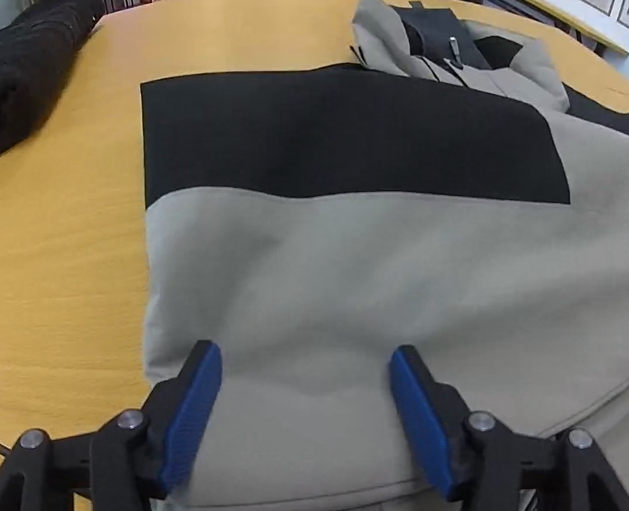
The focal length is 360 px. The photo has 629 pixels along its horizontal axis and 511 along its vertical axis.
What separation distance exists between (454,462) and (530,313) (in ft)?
0.287

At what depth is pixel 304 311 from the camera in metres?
0.120

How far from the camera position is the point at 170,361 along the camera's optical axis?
0.111 metres

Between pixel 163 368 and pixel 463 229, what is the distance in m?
0.126

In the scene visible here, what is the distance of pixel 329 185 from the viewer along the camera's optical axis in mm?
140

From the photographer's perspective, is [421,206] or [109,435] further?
[421,206]

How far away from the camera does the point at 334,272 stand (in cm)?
12.6

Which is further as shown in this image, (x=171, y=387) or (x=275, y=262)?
(x=275, y=262)

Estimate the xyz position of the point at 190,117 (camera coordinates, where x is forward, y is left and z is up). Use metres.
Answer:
(0.147, 0.056, 0.063)

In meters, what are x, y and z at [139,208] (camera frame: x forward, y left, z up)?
(0.199, 0.107, 0.028)

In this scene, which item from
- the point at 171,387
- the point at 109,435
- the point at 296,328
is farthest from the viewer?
the point at 296,328

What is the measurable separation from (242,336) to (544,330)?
0.396 feet

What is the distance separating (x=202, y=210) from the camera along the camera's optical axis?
0.407 feet

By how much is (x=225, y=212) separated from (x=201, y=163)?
28 mm

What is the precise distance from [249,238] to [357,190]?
4.7cm

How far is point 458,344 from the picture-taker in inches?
4.82

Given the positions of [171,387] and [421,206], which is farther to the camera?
[421,206]

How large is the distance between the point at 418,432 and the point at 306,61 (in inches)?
13.64

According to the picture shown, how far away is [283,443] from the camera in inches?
3.63

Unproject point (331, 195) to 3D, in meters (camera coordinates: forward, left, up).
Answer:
(0.139, -0.007, 0.024)

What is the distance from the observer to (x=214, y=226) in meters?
0.124

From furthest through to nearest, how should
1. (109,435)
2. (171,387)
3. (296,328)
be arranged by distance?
1. (296,328)
2. (171,387)
3. (109,435)

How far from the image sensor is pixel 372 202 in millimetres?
138
